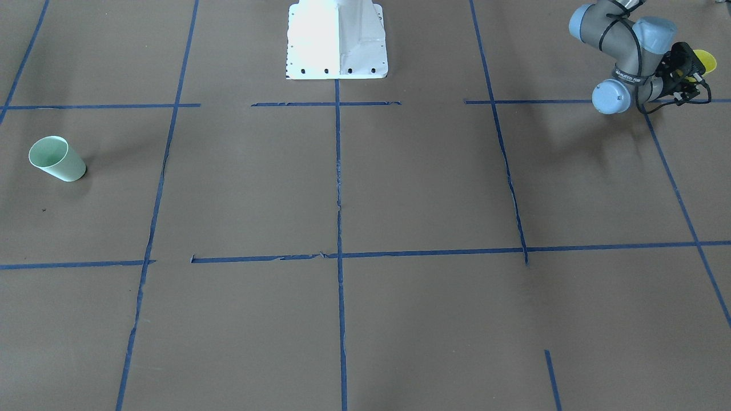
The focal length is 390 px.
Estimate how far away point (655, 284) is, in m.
0.842
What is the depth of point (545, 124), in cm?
100.7
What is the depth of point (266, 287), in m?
0.804
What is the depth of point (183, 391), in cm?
72.0
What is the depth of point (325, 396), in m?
0.724
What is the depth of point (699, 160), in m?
0.975
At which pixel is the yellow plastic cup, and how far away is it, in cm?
(709, 61), 110.5 cm
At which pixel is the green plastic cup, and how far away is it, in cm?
(52, 154), 85.0 cm
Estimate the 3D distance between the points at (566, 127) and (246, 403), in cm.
96.4
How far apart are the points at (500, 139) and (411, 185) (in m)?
0.261
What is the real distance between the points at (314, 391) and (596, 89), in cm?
85.8
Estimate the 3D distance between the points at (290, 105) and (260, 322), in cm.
52.7
